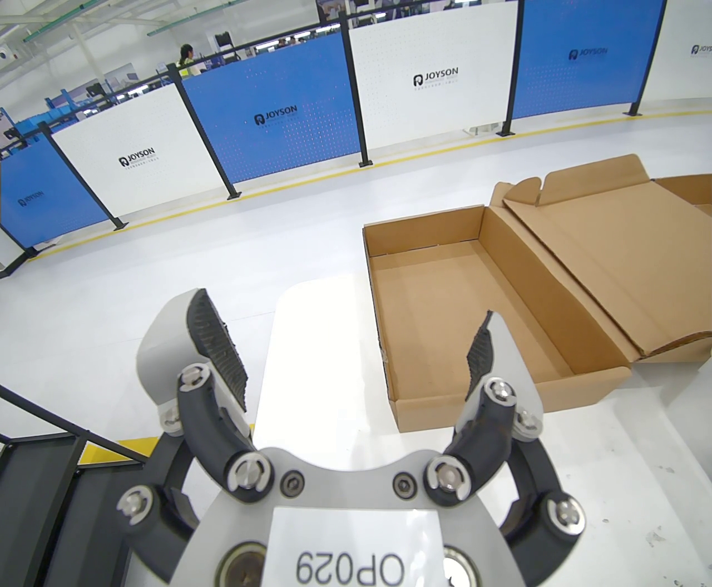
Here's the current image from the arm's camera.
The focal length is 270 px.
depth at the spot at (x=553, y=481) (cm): 6.9
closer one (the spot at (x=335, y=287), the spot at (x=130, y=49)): spot at (x=335, y=287)
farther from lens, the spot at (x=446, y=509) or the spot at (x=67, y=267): spot at (x=67, y=267)
